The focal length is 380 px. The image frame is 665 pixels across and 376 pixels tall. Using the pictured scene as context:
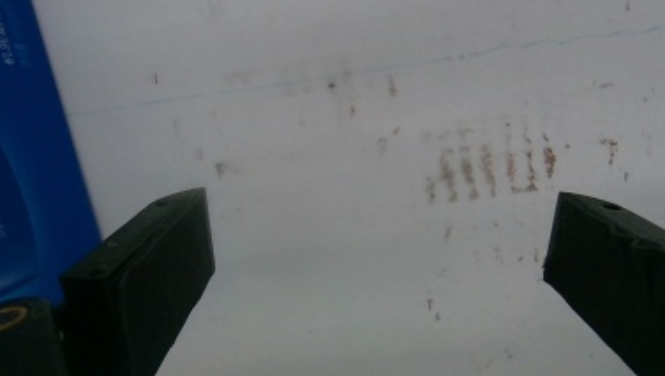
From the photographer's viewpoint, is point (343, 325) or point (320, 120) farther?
point (343, 325)

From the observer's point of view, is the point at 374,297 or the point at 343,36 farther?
the point at 374,297

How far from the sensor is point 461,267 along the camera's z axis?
0.221m

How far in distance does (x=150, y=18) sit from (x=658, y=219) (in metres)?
0.298

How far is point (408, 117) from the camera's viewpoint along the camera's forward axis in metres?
0.204

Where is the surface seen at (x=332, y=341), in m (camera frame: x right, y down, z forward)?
(0.000, 0.093, 0.234)

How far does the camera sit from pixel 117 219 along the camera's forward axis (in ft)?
0.729

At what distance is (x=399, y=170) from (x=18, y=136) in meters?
0.185

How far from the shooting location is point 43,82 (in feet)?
0.647

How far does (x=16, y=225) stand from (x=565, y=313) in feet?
0.946

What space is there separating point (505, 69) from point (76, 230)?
241 millimetres

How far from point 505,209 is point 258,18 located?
0.552 feet

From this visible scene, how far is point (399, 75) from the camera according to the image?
0.654 ft

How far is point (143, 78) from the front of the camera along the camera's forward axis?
205 millimetres

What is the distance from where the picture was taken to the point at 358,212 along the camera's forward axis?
0.708 feet

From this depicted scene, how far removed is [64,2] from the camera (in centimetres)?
19.8

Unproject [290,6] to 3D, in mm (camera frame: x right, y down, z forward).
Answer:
(-22, -93, 194)

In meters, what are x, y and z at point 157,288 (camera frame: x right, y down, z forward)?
(-0.033, 0.019, 0.073)

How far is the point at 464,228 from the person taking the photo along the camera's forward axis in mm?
216

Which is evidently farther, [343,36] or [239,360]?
[239,360]

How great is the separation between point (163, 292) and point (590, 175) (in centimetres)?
22.0
